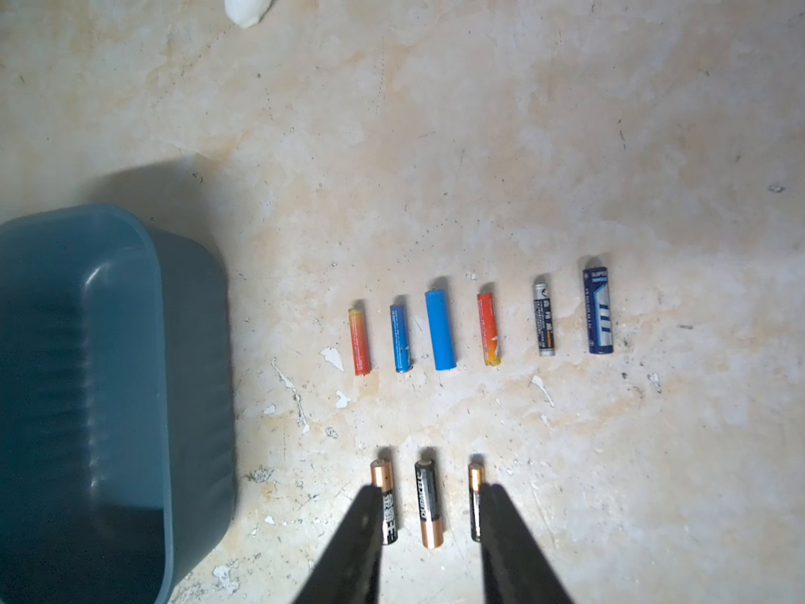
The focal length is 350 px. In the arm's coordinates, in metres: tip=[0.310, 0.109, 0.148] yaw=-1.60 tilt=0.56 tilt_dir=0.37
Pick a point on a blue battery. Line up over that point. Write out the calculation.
Blue battery: at (437, 313)
Spot straight below the gripper: (465, 400)
Error right in the image ≈ -0.017 m
Error up in the image ≈ 0.053 m
Image right, in the arm's axes = (cos(yaw), sin(yaw)) = (cos(-1.60), sin(-1.60)) = (-0.029, -1.000)
Image up, in the arm's axes = (-sin(yaw), cos(yaw)) = (1.000, -0.029)
Move = error right · image right + error up · image up = -0.017 · (-0.029, -1.000) + 0.053 · (1.000, -0.029) = (0.053, 0.015) m
Target = tip + move = (0.310, 0.109) + (0.053, 0.015) = (0.363, 0.124) m
Distance to move = √(0.053² + 0.015²) = 0.055 m
Lined up before moving (within 0.02 m)? 0.055 ≥ 0.02, so no
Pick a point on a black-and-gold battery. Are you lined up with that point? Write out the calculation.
Black-and-gold battery: at (379, 467)
Spot straight below the gripper: (465, 400)
Error right in the image ≈ -0.056 m
Error up in the image ≈ -0.042 m
Image right, in the arm's axes = (cos(yaw), sin(yaw)) = (cos(-1.60), sin(-1.60)) = (-0.029, -1.000)
Image up, in the arm's axes = (-sin(yaw), cos(yaw)) = (1.000, -0.029)
Move = error right · image right + error up · image up = -0.056 · (-0.029, -1.000) + (-0.042) · (1.000, -0.029) = (-0.040, 0.057) m
Target = tip + move = (0.310, 0.109) + (-0.040, 0.057) = (0.270, 0.166) m
Distance to move = √((-0.040)² + 0.057²) = 0.070 m
Lined up (within 0.02 m)? 0.070 ≥ 0.02, so no
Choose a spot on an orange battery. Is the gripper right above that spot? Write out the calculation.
Orange battery: at (486, 302)
Spot straight below the gripper: (465, 400)
Error right in the image ≈ 0.014 m
Error up in the image ≈ 0.059 m
Image right, in the arm's axes = (cos(yaw), sin(yaw)) = (cos(-1.60), sin(-1.60)) = (-0.029, -1.000)
Image up, in the arm's axes = (-sin(yaw), cos(yaw)) = (1.000, -0.029)
Move = error right · image right + error up · image up = 0.014 · (-0.029, -1.000) + 0.059 · (1.000, -0.029) = (0.059, -0.016) m
Target = tip + move = (0.310, 0.109) + (0.059, -0.016) = (0.369, 0.093) m
Distance to move = √(0.059² + (-0.016)²) = 0.061 m
Lined up (within 0.02 m)? 0.061 ≥ 0.02, so no
